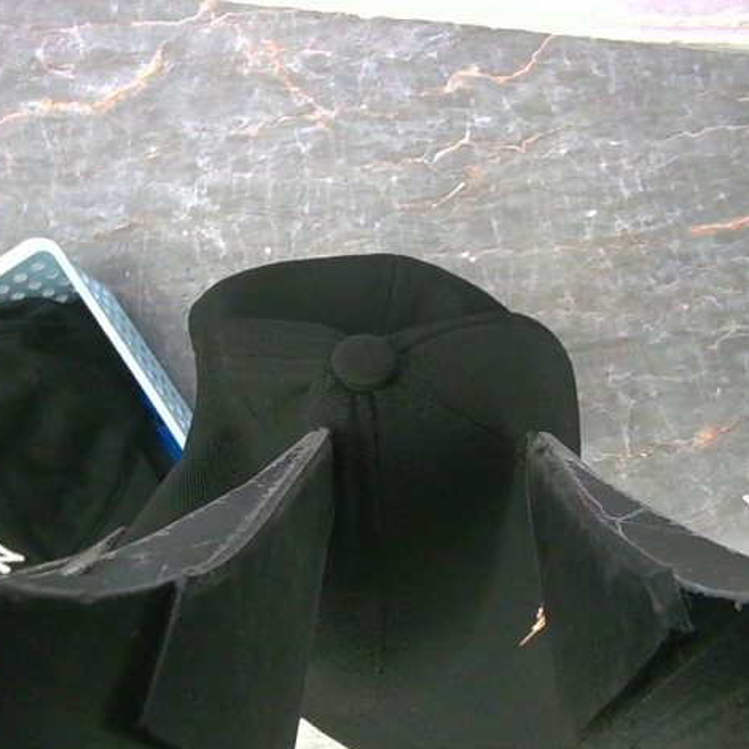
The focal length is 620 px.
Which way must the camera pan, left or right, for the basket at (34,270) to leave the frame without ever passing the middle? Right.
Which vertical line of a 3x3 composition grid lies closer to the black cap at (45,461): right or left? Left.
Want the black cap at (45,461) farther from the image centre? Push it from which side, right or left? Right.
